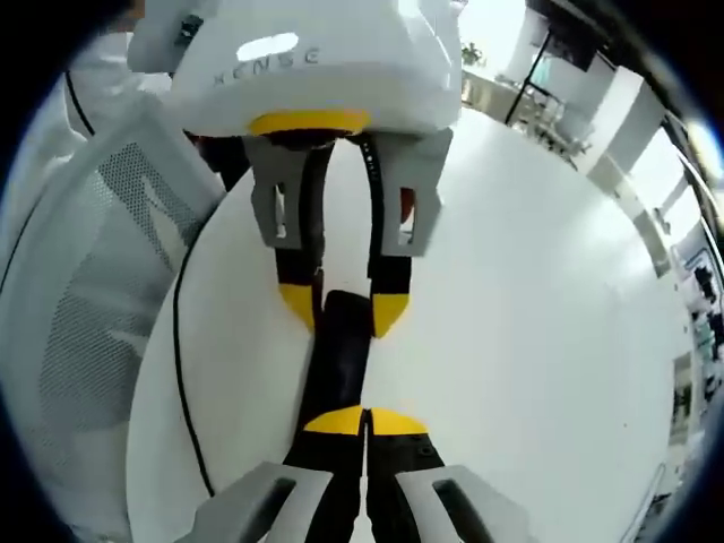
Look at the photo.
[request] Depth of the remote control at 339,356 from the viewer?
[reply] 15.4 cm
[request] distance from camera to pixel 485,328?
[reply] 19.0 cm
[request] What's the camera depth reading for pixel 170,304?
[reply] 16.6 cm
